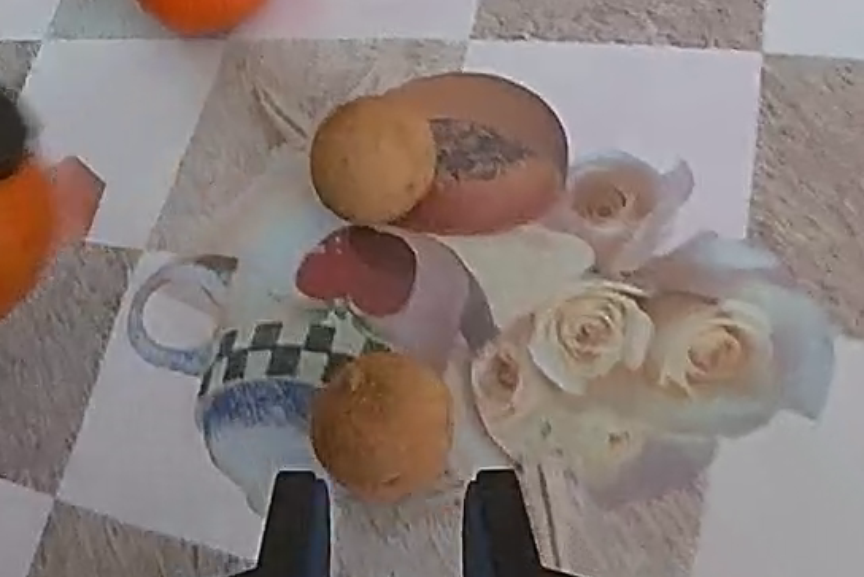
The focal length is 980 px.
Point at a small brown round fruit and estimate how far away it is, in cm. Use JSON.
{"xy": [383, 422], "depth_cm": 16.9}
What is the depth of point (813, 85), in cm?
18.5
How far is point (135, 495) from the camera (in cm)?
19.6
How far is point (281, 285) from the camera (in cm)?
20.7
